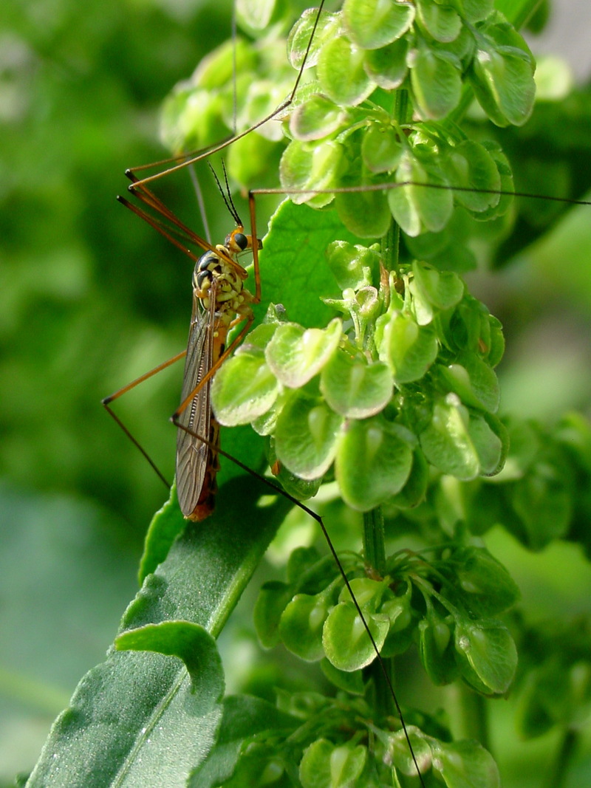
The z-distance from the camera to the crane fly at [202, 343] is 8.8 cm.
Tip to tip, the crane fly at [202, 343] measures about 2.1 cm.
